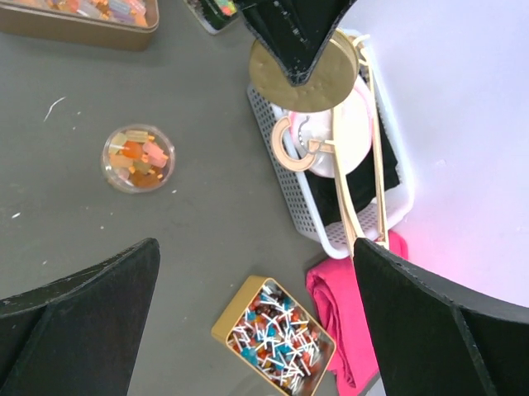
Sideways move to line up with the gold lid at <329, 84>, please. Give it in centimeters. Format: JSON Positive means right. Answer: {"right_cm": 5.3}
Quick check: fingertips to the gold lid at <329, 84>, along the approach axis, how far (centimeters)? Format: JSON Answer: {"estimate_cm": 14.3}
